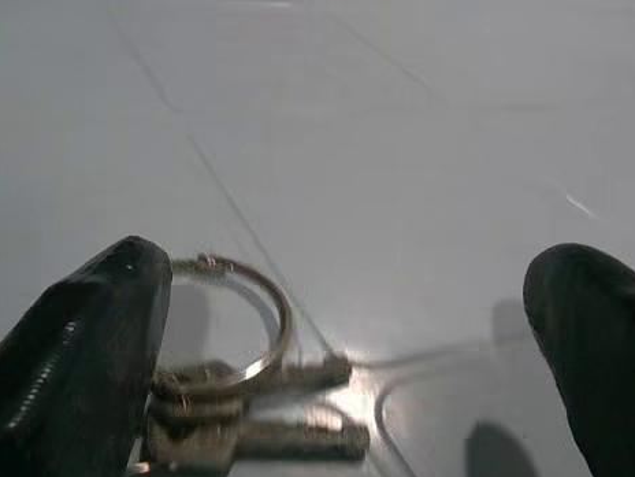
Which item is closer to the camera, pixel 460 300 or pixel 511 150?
pixel 460 300

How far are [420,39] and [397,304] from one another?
18.8 cm

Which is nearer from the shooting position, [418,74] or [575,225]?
[575,225]

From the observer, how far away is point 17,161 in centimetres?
15.4

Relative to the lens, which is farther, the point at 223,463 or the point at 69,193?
the point at 69,193

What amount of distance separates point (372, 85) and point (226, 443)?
17.0cm

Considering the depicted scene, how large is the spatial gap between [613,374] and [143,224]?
111 millimetres

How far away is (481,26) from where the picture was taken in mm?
313

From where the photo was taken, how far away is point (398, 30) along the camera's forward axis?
285 mm

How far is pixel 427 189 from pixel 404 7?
0.593ft

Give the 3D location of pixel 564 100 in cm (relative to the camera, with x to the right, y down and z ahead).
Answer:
(11.0, -6.2, 25.1)

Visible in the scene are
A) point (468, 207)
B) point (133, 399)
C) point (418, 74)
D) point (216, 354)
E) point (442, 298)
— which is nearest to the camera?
point (133, 399)

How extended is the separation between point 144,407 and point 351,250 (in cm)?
7.1

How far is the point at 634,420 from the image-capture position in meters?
0.072

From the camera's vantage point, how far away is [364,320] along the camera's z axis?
132mm

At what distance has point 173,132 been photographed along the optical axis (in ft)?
0.585

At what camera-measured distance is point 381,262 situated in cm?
14.9

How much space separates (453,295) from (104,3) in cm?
20.7

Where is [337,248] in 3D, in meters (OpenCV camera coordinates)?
(0.005, 0.003, 0.150)

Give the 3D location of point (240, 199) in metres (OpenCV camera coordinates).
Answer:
(-0.022, -0.011, 0.159)

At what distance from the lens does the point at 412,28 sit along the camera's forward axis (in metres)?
0.292

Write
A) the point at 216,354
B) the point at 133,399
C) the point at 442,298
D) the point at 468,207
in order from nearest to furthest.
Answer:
the point at 133,399 → the point at 216,354 → the point at 442,298 → the point at 468,207

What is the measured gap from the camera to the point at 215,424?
10.1 cm
